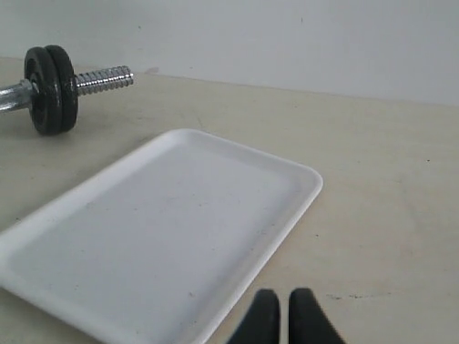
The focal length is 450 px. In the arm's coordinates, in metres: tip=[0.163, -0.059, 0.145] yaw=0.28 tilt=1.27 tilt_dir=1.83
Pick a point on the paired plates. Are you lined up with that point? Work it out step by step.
Paired plates: pixel (50, 78)
Going straight down, the gripper lands: below the image
Offset right in the image ≈ -0.226 m
Offset up in the image ≈ 0.356 m
Image right, in the arm's axes = (cos(yaw), sin(yaw)) = (cos(0.28), sin(0.28)) = (0.961, 0.276)
Image up, in the arm's axes = (-sin(yaw), cos(yaw)) = (-0.276, 0.961)
Move = offset right * image right + offset up * image up = -0.226 * (0.961, 0.276) + 0.356 * (-0.276, 0.961) = (-0.315, 0.280) m
Goal = tip + move = (0.163, -0.059) + (-0.315, 0.280) = (-0.152, 0.221) m
Length of the move = sqrt((-0.315)^2 + 0.280^2) = 0.421 m
Lined up (within 0.02 m)? 0.421 >= 0.02, so no
